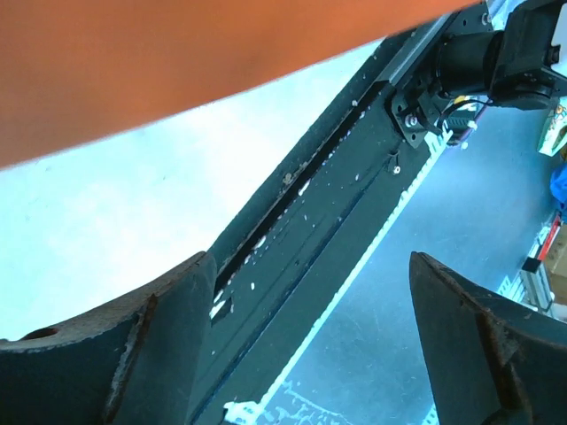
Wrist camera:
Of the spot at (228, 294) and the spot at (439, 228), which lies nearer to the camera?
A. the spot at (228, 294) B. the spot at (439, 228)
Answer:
A
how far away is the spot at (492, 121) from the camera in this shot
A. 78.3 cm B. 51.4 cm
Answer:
B
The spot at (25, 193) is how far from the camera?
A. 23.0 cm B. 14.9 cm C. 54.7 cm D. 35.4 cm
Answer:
A
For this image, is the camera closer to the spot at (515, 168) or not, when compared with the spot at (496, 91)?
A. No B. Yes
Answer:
A
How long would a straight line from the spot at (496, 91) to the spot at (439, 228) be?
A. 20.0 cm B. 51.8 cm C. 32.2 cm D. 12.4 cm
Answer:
A
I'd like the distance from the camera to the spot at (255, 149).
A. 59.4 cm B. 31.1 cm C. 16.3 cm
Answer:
B
